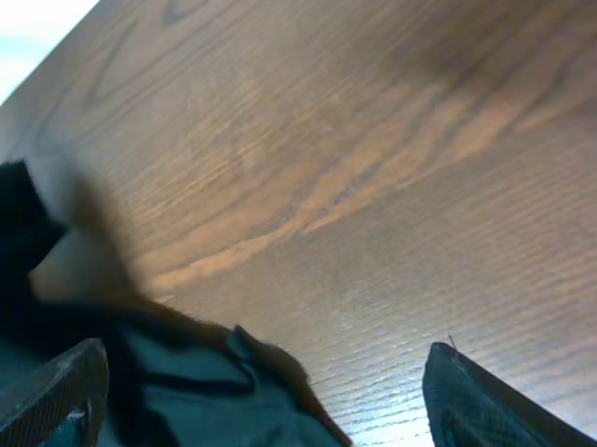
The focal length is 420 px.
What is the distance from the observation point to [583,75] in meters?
0.243

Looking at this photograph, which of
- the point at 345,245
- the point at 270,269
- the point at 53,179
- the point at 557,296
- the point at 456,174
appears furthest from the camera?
the point at 53,179

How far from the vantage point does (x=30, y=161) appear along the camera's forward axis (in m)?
0.494

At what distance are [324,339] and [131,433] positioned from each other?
0.196 metres

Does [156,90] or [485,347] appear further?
[156,90]

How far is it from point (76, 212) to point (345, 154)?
314 millimetres

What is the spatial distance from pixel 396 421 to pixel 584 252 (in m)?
0.151

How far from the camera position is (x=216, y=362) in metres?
0.337

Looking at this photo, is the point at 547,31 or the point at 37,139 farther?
the point at 37,139

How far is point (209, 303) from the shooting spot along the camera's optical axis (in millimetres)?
352

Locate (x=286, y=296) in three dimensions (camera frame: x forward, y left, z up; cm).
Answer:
(31.9, 1.0, -5.5)

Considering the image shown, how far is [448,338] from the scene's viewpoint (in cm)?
26.6

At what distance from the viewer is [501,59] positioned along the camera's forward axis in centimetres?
26.2

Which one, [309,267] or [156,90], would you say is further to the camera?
[156,90]

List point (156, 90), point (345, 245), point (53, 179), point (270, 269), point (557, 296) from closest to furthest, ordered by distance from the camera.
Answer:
point (557, 296) → point (345, 245) → point (270, 269) → point (156, 90) → point (53, 179)

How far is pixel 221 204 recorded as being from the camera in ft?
1.156

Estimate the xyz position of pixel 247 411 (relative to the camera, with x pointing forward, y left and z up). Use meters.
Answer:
(0.322, 0.040, -0.147)

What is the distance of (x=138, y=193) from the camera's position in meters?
0.400

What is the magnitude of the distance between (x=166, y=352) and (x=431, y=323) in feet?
0.722

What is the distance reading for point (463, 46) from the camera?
272mm

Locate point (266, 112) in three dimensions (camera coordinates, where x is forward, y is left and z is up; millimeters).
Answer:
(338, 26, 90)

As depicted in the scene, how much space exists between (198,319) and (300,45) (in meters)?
0.241

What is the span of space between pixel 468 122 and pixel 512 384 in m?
0.158
